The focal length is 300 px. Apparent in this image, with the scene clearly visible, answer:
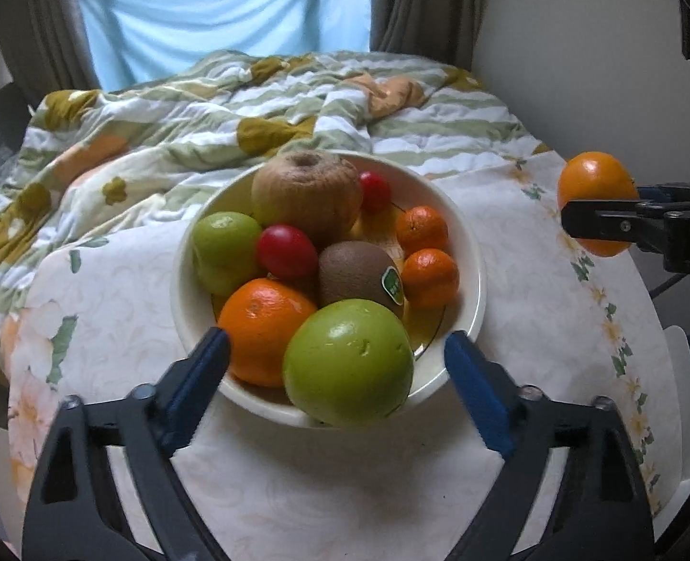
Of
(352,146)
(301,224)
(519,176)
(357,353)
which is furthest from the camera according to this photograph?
(352,146)

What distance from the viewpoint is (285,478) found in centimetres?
14.0

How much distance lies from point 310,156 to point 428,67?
957 millimetres

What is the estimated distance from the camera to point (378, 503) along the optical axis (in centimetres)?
13.3

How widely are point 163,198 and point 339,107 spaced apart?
41.3 cm

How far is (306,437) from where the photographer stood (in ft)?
0.503

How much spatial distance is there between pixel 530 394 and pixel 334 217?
0.137 metres

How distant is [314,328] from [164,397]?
0.195 ft

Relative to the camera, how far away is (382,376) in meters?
0.098

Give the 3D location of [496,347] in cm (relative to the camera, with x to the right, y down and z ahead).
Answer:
(10.4, 4.8, 18.1)

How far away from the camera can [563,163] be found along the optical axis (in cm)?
27.5

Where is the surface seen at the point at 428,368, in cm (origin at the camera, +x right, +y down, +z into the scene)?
(4.5, 4.9, 15.3)

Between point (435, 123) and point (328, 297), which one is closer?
point (328, 297)

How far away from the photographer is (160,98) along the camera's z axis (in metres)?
0.561

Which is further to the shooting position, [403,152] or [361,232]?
[403,152]

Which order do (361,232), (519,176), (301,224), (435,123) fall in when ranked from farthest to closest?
1. (435,123)
2. (519,176)
3. (361,232)
4. (301,224)

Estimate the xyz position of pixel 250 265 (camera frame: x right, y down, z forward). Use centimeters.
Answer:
(-5.2, -0.8, 15.9)

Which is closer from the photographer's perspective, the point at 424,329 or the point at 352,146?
the point at 424,329

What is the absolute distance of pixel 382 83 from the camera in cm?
70.3

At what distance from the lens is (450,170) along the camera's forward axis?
48.4 centimetres

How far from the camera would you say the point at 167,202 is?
0.486 m

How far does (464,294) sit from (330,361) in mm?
112

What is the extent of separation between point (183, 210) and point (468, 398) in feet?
1.736
